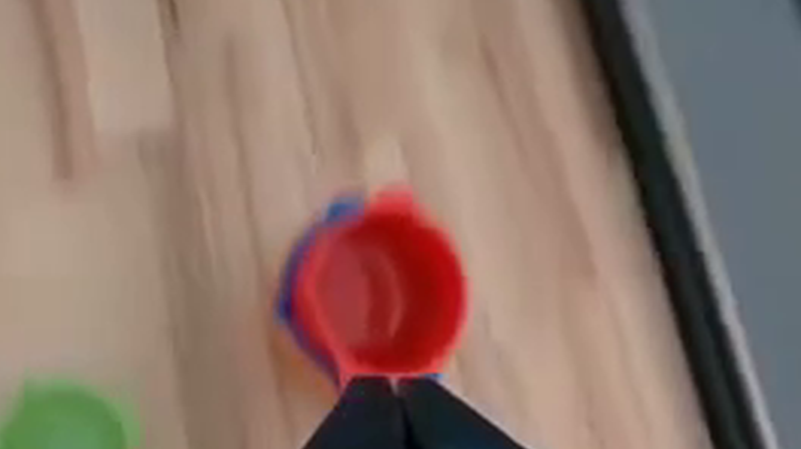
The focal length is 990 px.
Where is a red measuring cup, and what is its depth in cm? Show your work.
Position in the image: (386, 289)
Edge pixels: (281, 303), (461, 273)
Size in the image = sqrt((461 - 281)^2 + (303 - 273)^2) = 182 px
True size ≈ 8.3 cm
Depth = focal length * true size / size in the image = 990 * 8.3 / 182 = 45.1 cm
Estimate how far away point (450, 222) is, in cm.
53.6
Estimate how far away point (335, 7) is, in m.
0.559
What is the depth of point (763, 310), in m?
1.621
